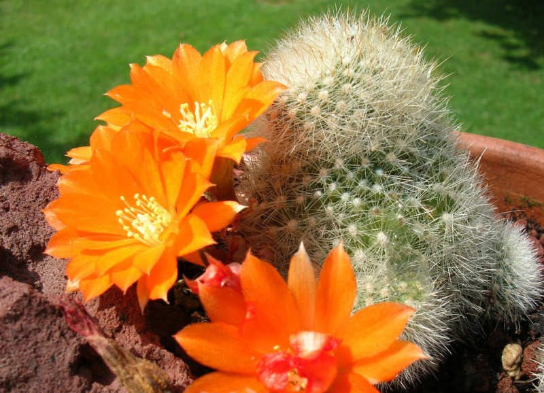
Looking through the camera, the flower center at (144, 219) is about 14.6 cm away.
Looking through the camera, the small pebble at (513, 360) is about 18.5 cm away.
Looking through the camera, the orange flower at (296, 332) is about 13.2 cm away.
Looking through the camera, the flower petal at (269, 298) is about 13.1 cm away.
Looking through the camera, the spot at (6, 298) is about 13.5 cm away.
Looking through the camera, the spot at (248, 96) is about 14.9 cm away.
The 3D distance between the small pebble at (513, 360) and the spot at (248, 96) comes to 9.4 cm.
